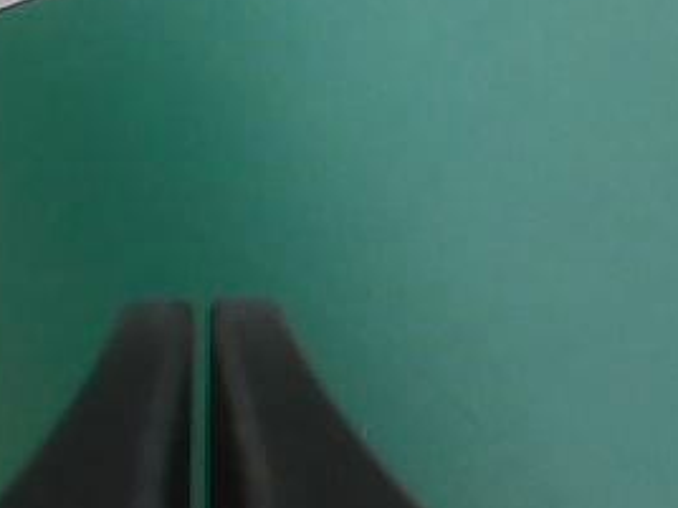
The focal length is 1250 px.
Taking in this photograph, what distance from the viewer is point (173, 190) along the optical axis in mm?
619

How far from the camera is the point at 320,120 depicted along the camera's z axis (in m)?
0.620

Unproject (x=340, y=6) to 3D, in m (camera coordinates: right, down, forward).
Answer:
(0.002, -0.129, 0.649)

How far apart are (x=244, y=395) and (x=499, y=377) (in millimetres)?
453

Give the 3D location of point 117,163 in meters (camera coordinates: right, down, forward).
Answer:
(-0.112, -0.045, 0.632)

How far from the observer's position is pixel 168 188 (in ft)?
2.035

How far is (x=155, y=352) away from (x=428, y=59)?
0.528 m

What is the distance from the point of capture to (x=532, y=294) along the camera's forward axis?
56.0 cm

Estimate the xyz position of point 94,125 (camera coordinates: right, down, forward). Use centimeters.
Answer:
(-12.8, -6.6, 64.7)

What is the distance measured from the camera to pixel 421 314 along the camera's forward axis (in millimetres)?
566

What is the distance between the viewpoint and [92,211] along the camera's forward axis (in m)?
0.623

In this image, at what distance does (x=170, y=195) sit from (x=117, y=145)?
46 millimetres

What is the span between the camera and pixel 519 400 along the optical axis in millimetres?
542

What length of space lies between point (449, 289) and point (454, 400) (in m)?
0.050

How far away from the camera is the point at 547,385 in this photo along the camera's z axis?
54.3 cm

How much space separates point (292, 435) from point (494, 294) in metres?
0.474

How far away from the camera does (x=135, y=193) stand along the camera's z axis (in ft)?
2.042

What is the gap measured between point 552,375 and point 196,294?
0.163 metres
